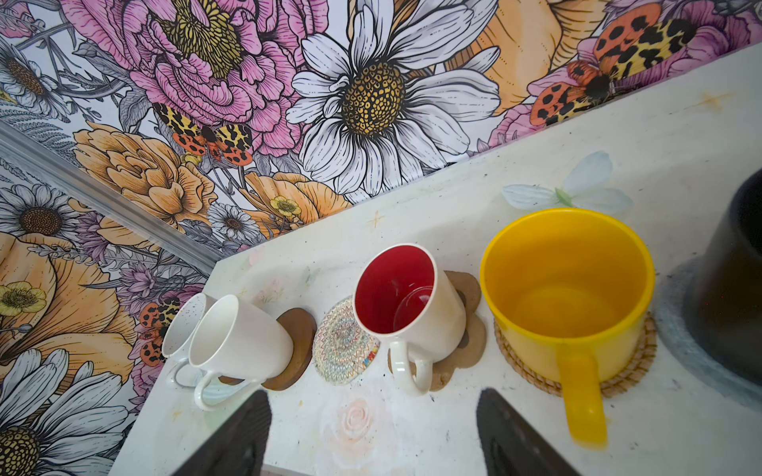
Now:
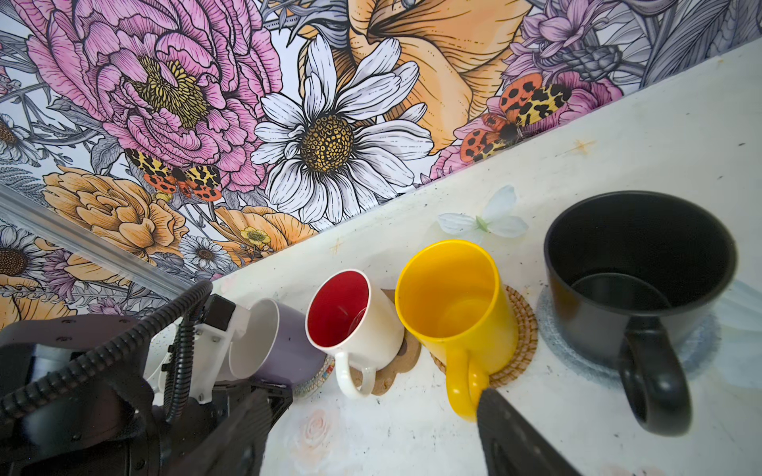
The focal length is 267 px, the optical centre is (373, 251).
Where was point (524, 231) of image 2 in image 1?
[626, 206]
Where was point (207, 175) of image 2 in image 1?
[238, 135]
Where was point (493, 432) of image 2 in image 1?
on the gripper
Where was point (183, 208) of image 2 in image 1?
[213, 173]
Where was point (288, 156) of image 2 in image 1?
[328, 114]
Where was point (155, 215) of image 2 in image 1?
[184, 179]
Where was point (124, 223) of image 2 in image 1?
[153, 187]
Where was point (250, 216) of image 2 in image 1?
[281, 184]
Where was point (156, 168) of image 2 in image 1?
[185, 126]
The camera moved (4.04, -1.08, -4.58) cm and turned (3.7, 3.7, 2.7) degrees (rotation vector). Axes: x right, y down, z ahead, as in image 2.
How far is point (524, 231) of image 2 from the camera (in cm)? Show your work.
Match in image 1: (626, 206)
Lens distortion: small
With the camera's turn undone = (626, 206) rotated by (-3.7, -3.7, -2.7) degrees = (591, 215)
Shift in x = 591 - 524 = 67 px
Pixels from centre = 591 - 373 = 218 px
Depth = (focal length * move right - pixels from centre * move ahead) / shift = (267 * 4.04 - 218 * (-4.58)) / 67 = (1078.68 - (-998.44)) / 67 = 2077.12 / 67 = 31.0 cm
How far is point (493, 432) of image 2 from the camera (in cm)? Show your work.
Match in image 1: it moves with the camera, so can't triangulate
Depth by eye ≈ 8.1 cm
